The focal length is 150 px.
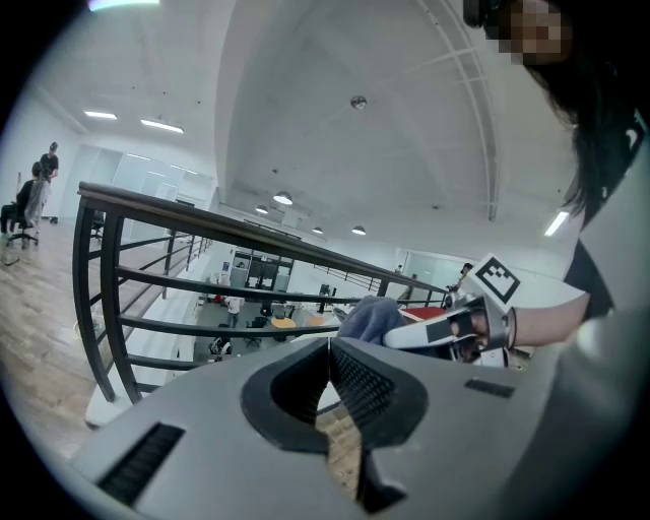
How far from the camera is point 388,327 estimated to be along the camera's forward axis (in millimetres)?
169

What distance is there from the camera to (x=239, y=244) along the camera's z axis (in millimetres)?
530

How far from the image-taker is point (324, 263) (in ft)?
2.625

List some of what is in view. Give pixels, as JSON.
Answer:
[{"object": "cloth", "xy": [372, 317]}]
